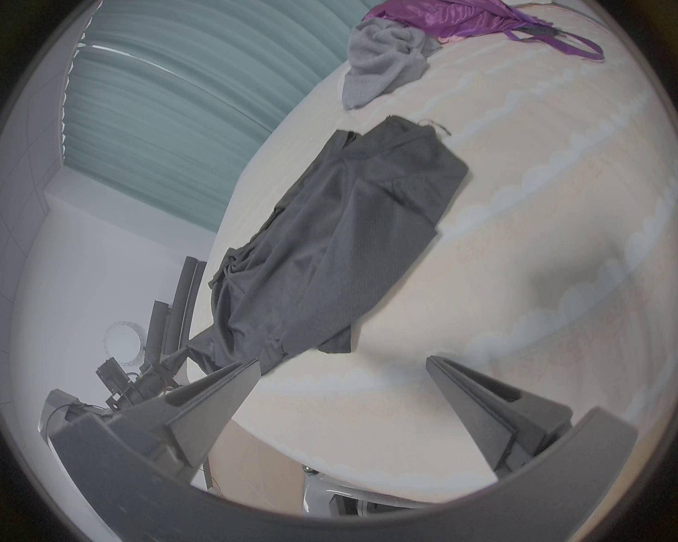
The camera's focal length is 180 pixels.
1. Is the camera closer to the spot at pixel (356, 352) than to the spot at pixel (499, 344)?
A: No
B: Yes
A
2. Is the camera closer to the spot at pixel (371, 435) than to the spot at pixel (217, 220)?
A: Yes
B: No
A
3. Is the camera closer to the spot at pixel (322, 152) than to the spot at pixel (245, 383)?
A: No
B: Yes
A
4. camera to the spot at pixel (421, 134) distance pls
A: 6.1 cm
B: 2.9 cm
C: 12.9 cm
C
